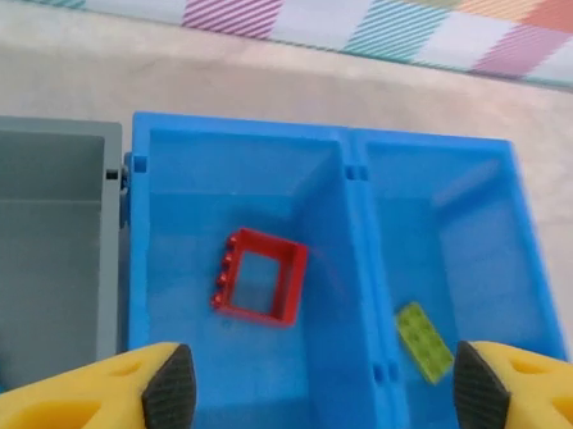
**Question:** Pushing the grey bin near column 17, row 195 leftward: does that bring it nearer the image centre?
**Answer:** no

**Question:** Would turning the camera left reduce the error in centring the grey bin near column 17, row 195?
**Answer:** yes

